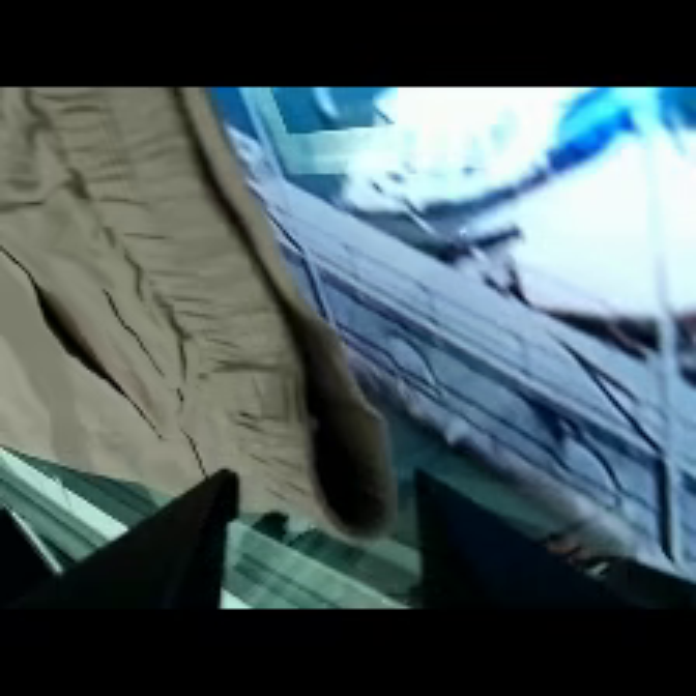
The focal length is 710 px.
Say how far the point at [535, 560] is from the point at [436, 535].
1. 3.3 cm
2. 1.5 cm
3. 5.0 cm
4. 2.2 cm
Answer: 1.
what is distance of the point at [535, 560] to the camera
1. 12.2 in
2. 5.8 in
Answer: 2.
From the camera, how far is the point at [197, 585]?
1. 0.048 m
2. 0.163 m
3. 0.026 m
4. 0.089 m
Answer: 2.
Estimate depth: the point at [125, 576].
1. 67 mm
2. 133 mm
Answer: 2.
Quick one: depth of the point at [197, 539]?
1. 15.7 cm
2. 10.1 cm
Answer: 1.
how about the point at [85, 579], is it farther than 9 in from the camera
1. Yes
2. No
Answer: 2.
